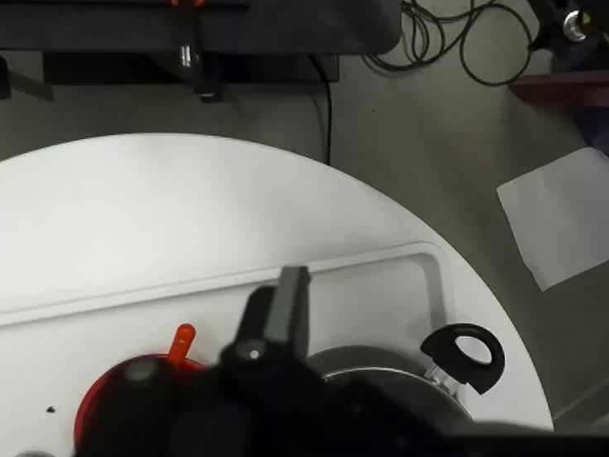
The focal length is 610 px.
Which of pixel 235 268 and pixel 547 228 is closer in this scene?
pixel 235 268

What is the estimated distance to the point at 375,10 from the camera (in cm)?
59.4

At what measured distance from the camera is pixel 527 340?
1.540m

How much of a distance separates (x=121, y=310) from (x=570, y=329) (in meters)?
1.255

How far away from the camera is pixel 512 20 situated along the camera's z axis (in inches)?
57.20

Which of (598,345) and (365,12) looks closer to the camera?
(365,12)

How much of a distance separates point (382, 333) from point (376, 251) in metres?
0.096

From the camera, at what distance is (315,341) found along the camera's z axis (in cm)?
69.1

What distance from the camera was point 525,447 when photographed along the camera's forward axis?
0.301ft

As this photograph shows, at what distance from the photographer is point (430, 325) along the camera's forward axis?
2.273 ft

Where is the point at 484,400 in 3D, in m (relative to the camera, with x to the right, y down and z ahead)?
(0.211, 0.202, 0.701)

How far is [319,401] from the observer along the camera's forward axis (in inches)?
3.73

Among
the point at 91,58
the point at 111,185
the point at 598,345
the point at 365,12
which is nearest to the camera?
the point at 365,12

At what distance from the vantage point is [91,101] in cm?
141.8

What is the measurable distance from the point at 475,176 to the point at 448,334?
3.173 feet

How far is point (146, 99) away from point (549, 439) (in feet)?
4.661

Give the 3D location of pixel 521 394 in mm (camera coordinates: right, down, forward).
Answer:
(256, 196, 704)

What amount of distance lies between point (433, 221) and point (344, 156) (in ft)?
0.900

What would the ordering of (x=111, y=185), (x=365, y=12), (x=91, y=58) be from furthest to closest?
(x=91, y=58) > (x=111, y=185) > (x=365, y=12)

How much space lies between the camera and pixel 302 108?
1.438 m

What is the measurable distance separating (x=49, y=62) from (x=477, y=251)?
3.564 feet

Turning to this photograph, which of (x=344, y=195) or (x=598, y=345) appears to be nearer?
(x=344, y=195)

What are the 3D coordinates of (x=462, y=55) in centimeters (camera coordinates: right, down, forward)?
(38.5, -42.3, 145.7)
